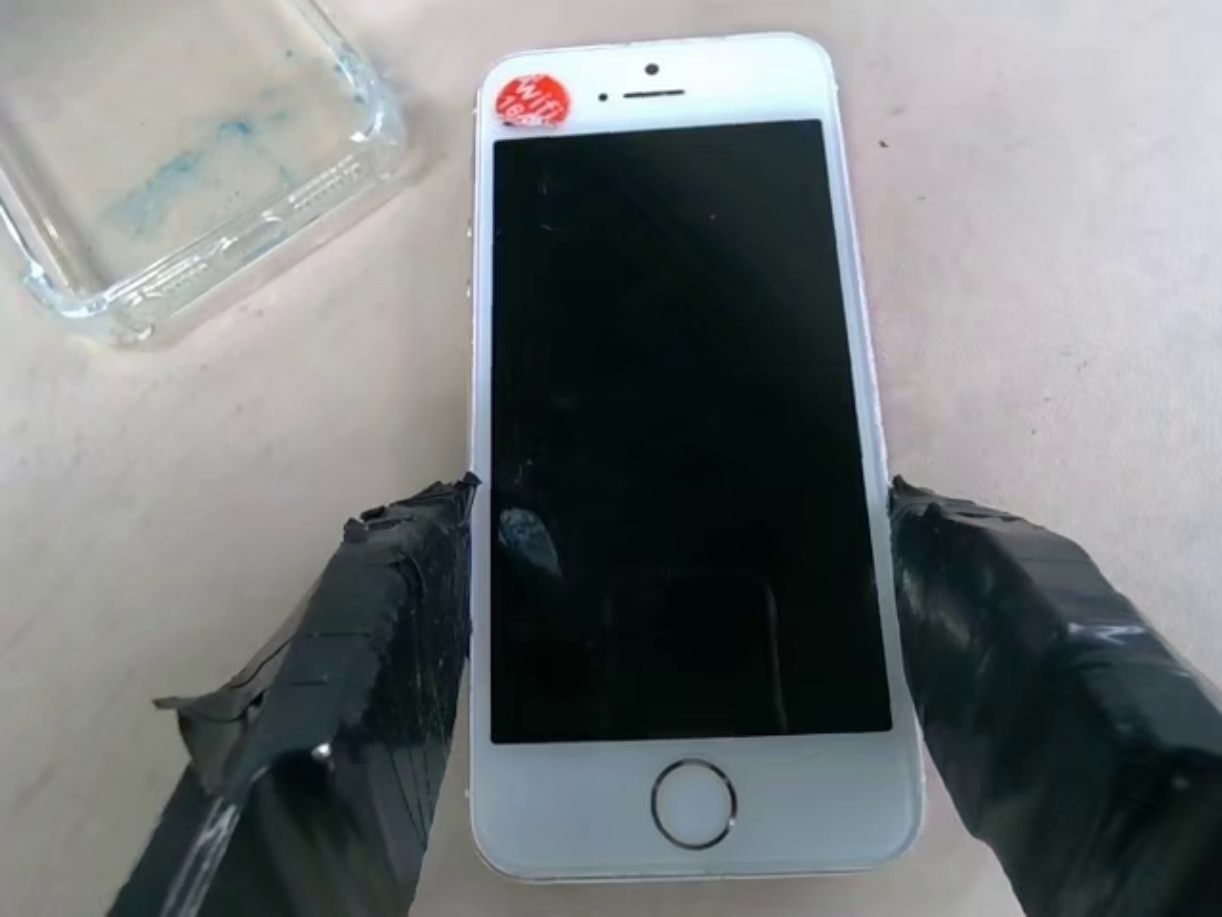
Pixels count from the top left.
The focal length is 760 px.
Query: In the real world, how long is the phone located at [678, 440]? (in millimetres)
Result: 120 mm
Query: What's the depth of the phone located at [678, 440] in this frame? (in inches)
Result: 4.0 in
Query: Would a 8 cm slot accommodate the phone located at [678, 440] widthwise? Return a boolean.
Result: true
